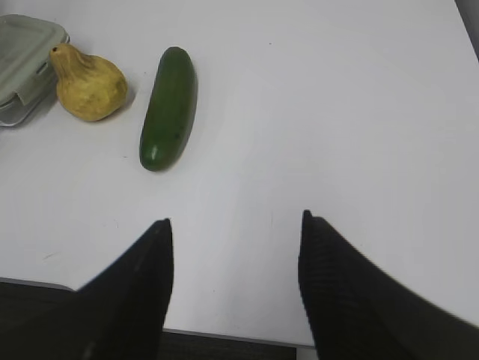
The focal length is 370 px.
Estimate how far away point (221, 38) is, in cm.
52.8
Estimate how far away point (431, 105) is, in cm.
45.9
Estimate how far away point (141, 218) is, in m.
0.370
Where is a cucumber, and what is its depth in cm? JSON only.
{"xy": [168, 106], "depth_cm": 40.2}
